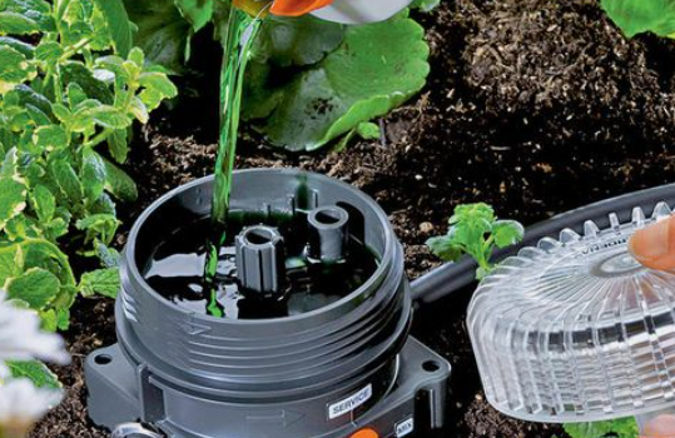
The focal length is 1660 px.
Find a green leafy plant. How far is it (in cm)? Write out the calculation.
Pixel: (476, 237)
Endpoints: (428, 245), (521, 227)
Size in pixels = √((521 - 428)² + (245 - 227)²) = 95 px
Physical size ≈ 4.0 cm
Distance from the camera = focal length · physical size / size in pixels = 1660 · 4.0 / 95 = 69.9 cm
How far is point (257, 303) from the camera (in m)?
0.625
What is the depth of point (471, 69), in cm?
88.4
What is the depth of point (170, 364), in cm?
60.5
